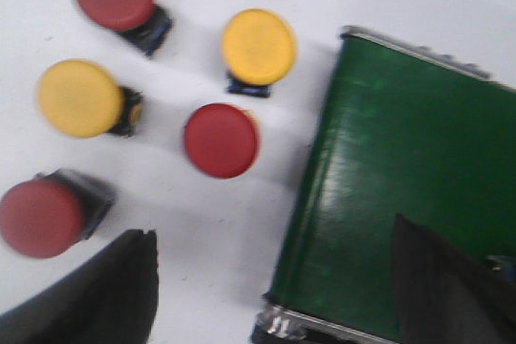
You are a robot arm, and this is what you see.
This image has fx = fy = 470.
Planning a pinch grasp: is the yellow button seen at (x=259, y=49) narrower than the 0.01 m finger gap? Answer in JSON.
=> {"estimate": false}
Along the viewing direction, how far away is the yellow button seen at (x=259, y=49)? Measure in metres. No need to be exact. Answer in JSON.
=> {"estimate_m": 0.23}
